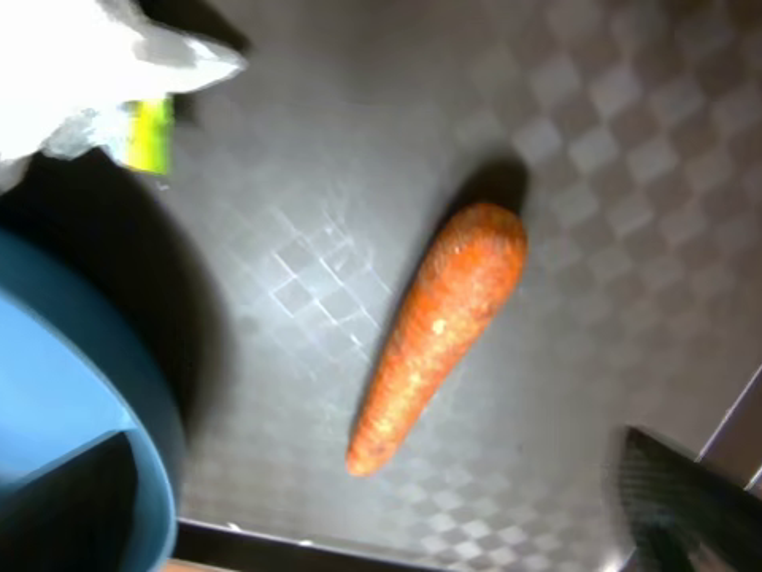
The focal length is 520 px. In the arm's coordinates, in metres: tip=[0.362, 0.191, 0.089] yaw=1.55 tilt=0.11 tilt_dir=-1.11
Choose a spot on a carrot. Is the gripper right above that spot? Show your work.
Carrot: at (473, 262)
Going straight down, the gripper lands at: (393, 254)
Gap right in the image ~ 0.025 m
Gap up in the image ~ 0.012 m
Image right, in the arm's axes = (cos(yaw), sin(yaw)) = (cos(1.55), sin(1.55)) = (0.021, 1.000)
Image up, in the arm's axes = (-sin(yaw), cos(yaw)) = (-1.000, 0.021)
Move = gap right * image right + gap up * image up = 0.025 * (0.021, 1.000) + 0.012 * (-1.000, 0.021) = (-0.011, 0.025) m
Target = tip + move = (0.362, 0.191) + (-0.011, 0.025) = (0.351, 0.216) m
Length of the move = sqrt((-0.011)**2 + 0.025**2) = 0.027 m
Lined up (within 0.02 m)? 0.027 >= 0.02, so no
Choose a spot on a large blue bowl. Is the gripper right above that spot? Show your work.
Large blue bowl: at (11, 372)
Going straight down, the gripper lands at: (393, 254)
Gap right in the image ~ -0.169 m
Gap up in the image ~ -0.067 m
Image right, in the arm's axes = (cos(yaw), sin(yaw)) = (cos(1.55), sin(1.55)) = (0.021, 1.000)
Image up, in the arm's axes = (-sin(yaw), cos(yaw)) = (-1.000, 0.021)
Move = gap right * image right + gap up * image up = -0.169 * (0.021, 1.000) + (-0.067) * (-1.000, 0.021) = (0.063, -0.170) m
Target = tip + move = (0.362, 0.191) + (0.063, -0.170) = (0.425, 0.021) m
Length of the move = sqrt(0.063**2 + (-0.170)**2) = 0.181 m
Lined up (within 0.02 m)? 0.181 >= 0.02, so no
